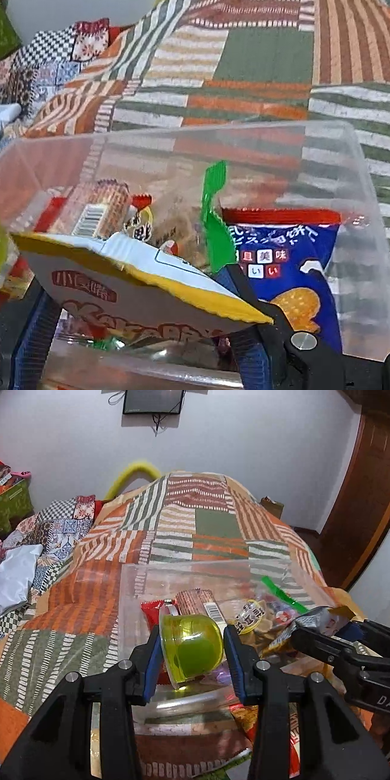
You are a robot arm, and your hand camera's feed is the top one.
**Question:** Nearer to camera: the spot at (x=320, y=233), or the spot at (x=245, y=332)?
**Answer:** the spot at (x=245, y=332)

**Question:** the camera and the blue snack bag at pixel (x=286, y=276) more than 0.3 m apart?
**Answer:** nope

**Question:** the depth at the spot at (x=177, y=97)?
**Answer:** around 0.346 m

**Question:** How far is the spot at (x=209, y=115) from me, looking through this camera?
**Answer:** around 0.331 m

